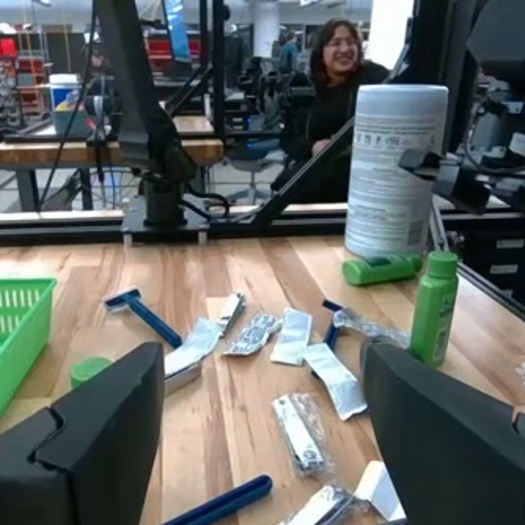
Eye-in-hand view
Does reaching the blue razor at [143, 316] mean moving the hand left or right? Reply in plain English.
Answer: In this image, the blue razor at [143, 316] sits on the gripper's left.
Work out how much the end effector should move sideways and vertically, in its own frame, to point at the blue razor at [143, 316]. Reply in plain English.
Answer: To center the blue razor at [143, 316] on the tool axis, the gripper moves 0.091 m left and 0.144 m down.
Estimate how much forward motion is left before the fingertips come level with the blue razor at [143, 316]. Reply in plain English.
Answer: The gripper's remaining advance to be level with the blue razor at [143, 316] is 0.370 m.
